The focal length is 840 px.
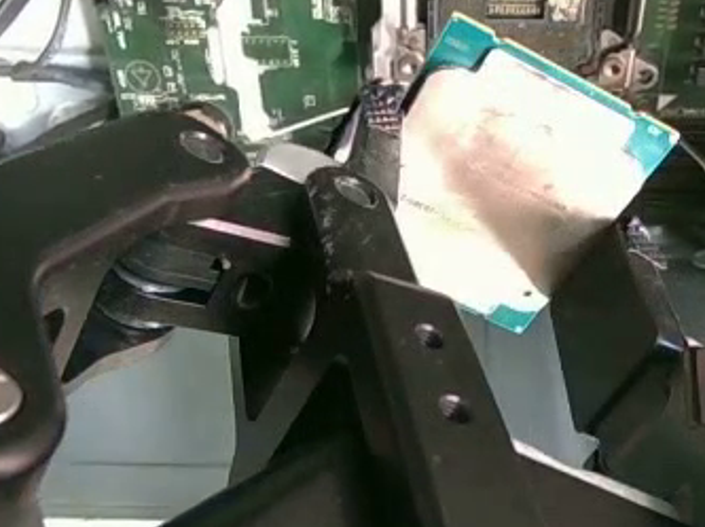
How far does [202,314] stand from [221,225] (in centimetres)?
1.1

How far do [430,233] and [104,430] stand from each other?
0.808 feet

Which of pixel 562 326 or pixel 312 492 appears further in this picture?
pixel 562 326

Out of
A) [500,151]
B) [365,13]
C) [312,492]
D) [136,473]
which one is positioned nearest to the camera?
[312,492]

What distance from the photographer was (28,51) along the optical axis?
32.4cm

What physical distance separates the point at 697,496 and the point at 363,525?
42 millimetres

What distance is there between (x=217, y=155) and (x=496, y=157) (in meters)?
0.053

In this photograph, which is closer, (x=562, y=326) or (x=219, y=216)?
(x=219, y=216)

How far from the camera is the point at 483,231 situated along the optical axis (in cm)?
14.9

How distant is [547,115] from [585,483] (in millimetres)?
67

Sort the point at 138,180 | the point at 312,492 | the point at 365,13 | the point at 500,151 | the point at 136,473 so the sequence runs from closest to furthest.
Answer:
the point at 312,492
the point at 138,180
the point at 500,151
the point at 365,13
the point at 136,473

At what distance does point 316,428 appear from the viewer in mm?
92

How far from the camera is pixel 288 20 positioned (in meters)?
0.289

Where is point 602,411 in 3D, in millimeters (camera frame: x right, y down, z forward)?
(38, 23, 125)

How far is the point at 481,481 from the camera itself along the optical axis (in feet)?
0.234

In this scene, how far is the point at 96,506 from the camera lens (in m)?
0.334

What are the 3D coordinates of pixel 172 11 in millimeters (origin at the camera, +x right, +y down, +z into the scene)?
(-61, -86, 292)

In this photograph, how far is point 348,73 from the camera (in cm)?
29.8

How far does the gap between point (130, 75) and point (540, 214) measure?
0.206 metres

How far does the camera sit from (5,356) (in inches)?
2.68

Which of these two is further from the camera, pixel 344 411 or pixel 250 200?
pixel 250 200

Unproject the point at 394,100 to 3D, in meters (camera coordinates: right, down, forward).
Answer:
(0.007, -0.027, 0.138)

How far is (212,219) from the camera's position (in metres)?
0.105
